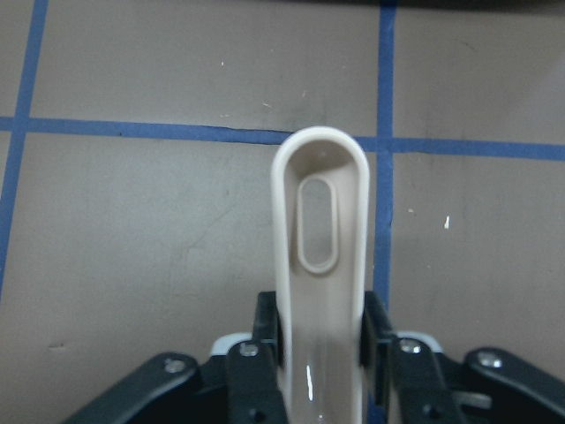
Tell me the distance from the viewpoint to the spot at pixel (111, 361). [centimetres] About 24.8 centimetres
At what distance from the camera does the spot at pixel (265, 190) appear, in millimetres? About 259 millimetres
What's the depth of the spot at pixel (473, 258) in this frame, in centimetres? About 24.9 centimetres
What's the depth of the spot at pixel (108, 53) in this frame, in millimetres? About 274 millimetres
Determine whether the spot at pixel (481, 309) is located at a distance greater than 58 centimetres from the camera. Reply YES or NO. NO
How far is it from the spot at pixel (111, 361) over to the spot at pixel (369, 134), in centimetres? About 21.1 centimetres
